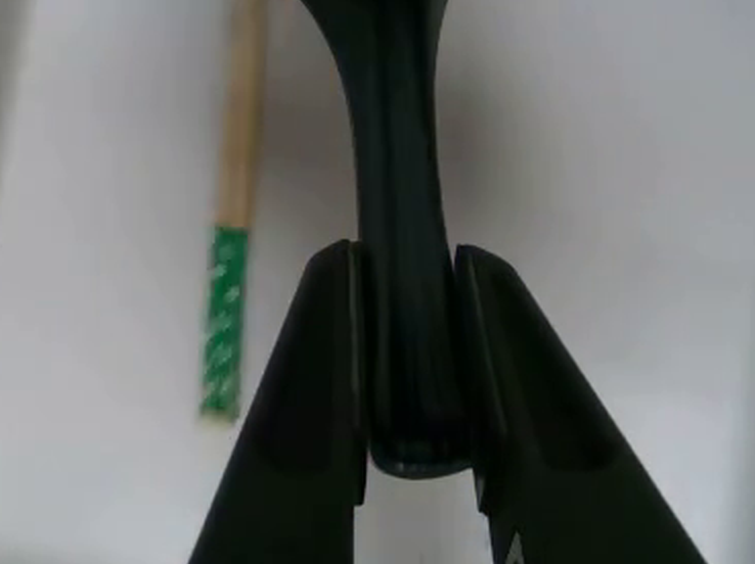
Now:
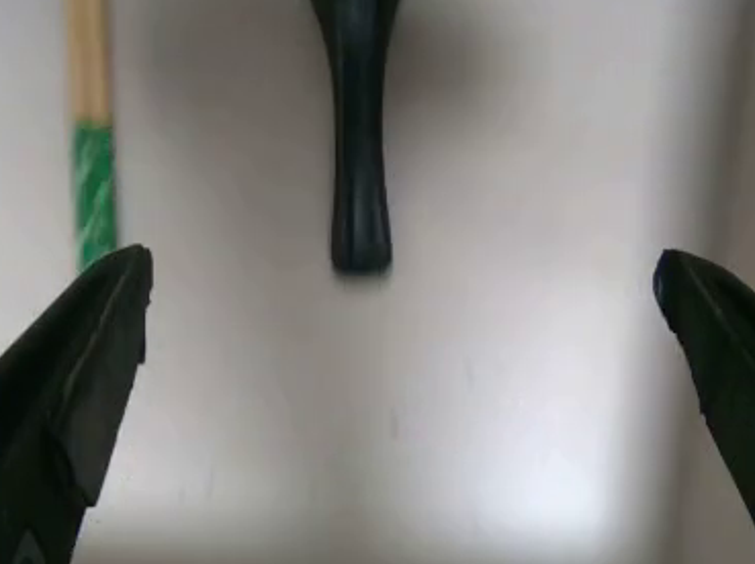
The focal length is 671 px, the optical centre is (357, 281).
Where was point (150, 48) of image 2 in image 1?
[293, 155]
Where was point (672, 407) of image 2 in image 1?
out of view
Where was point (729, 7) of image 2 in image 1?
out of view
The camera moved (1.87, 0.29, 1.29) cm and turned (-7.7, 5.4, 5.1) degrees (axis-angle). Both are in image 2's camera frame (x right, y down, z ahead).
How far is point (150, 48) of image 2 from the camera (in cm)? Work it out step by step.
Same point in image 1: (293, 155)
Lens distortion: small
Corrected for the turn = (293, 155) rotated by (7.7, -5.4, -5.1) degrees = (209, 66)
Disparity in x = 209 - 150 = 59 px
Pixels from centre = 209 - 357 = -148 px
Depth = (focal length × move right - pixels from centre × move ahead) / disparity = (671 × 1.87 - (-148) × 1.29) / 59 = (1254.77 - (-190.92)) / 59 = 1445.69 / 59 = 24.5 cm
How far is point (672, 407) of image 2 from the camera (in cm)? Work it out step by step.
Same point in image 1: out of view, so can't triangulate
Depth ≈ 26.7 cm
